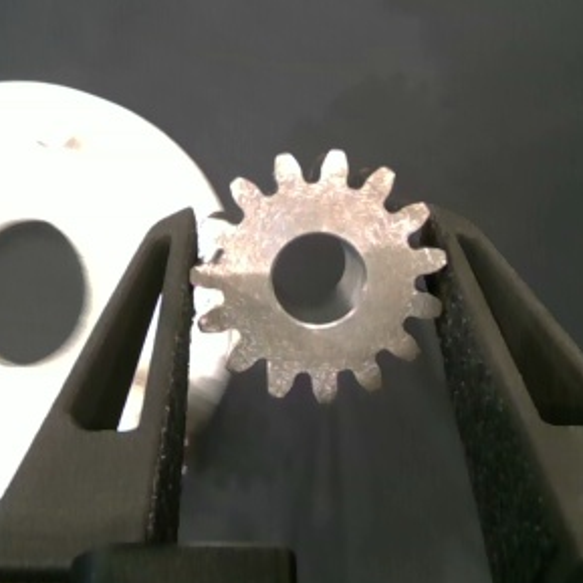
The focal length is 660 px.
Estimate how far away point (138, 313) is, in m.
0.096
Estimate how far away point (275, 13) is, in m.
0.211
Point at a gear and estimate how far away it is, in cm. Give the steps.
Pixel: (321, 350)
Edges: (218, 225), (404, 318)
Size in the image = √((404 - 218)² + (318 - 225)²) = 208 px
Actual size ≈ 3.4 cm
Depth = focal length · actual size / size in the image = 660 · 3.4 / 208 = 10.8 cm
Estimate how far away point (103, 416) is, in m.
0.084
